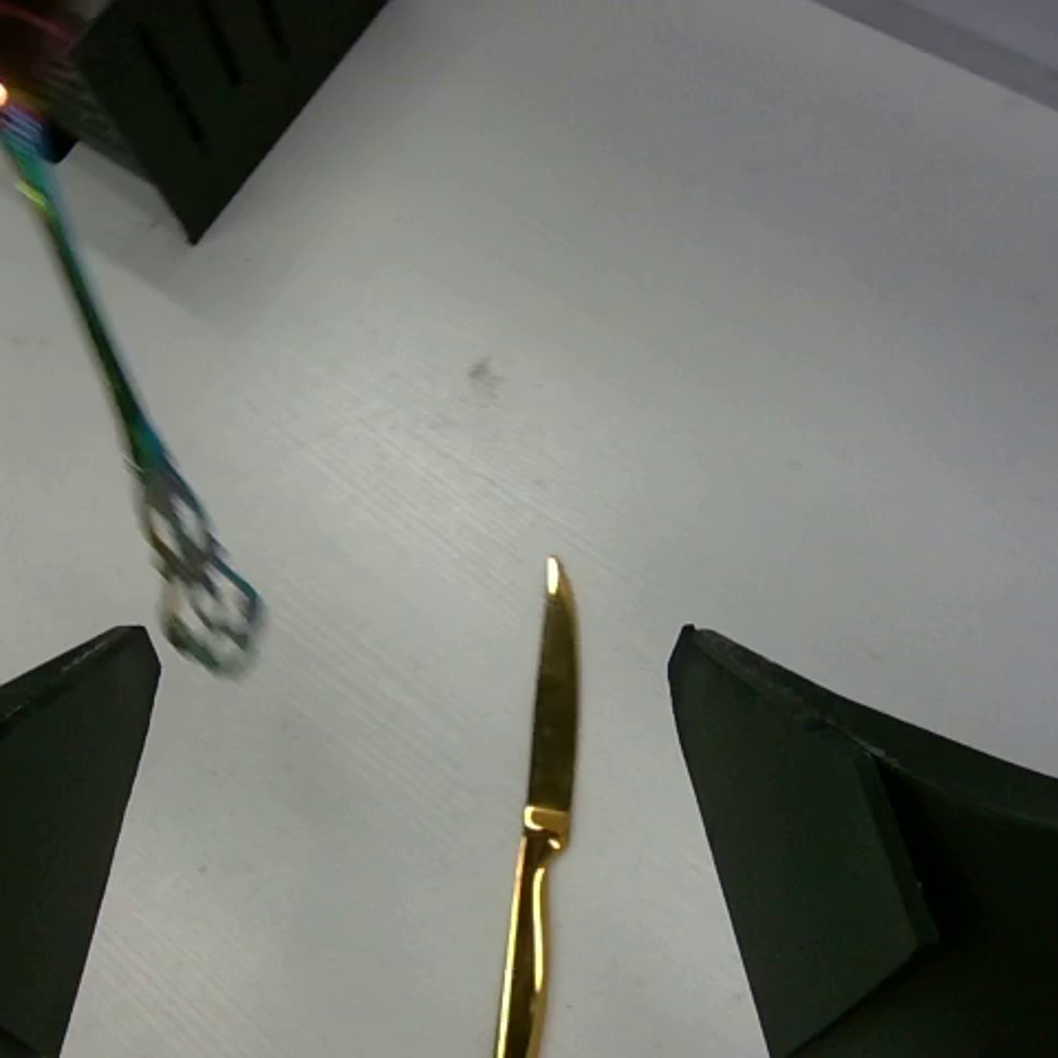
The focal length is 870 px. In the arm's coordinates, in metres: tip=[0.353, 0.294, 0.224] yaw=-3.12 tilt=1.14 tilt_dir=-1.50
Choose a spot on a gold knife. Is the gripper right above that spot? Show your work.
Gold knife: at (543, 816)
Where the gripper would land: (475, 724)
Gap right in the picture ≈ 0.026 m
Gap up in the picture ≈ -0.037 m
Picture right, in the arm's axes = (cos(yaw), sin(yaw)) = (cos(-3.12), sin(-3.12)) = (-1.000, -0.022)
Picture up, in the arm's axes = (-sin(yaw), cos(yaw)) = (0.022, -1.000)
Move = gap right × picture right + gap up × picture up = 0.026 × (-1.000, -0.022) + (-0.037) × (0.022, -1.000) = (-0.027, 0.036) m
Target = tip + move = (0.353, 0.294) + (-0.027, 0.036) = (0.326, 0.330) m
Length of the move = √((-0.027)² + 0.036²) = 0.045 m
Lined up (within 0.02 m)? 0.045 ≥ 0.02, so no
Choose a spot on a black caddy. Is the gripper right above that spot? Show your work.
Black caddy: at (206, 89)
Where the gripper would land: (475, 724)
Gap right in the picture ≈ -0.109 m
Gap up in the picture ≈ 0.271 m
Picture right, in the arm's axes = (cos(yaw), sin(yaw)) = (cos(-3.12), sin(-3.12)) = (-1.000, -0.022)
Picture up, in the arm's axes = (-sin(yaw), cos(yaw)) = (0.022, -1.000)
Move = gap right × picture right + gap up × picture up = -0.109 × (-1.000, -0.022) + 0.271 × (0.022, -1.000) = (0.115, -0.269) m
Target = tip + move = (0.353, 0.294) + (0.115, -0.269) = (0.468, 0.025) m
Length of the move = √(0.115² + (-0.269)²) = 0.293 m
Lined up (within 0.02 m)? 0.293 ≥ 0.02, so no
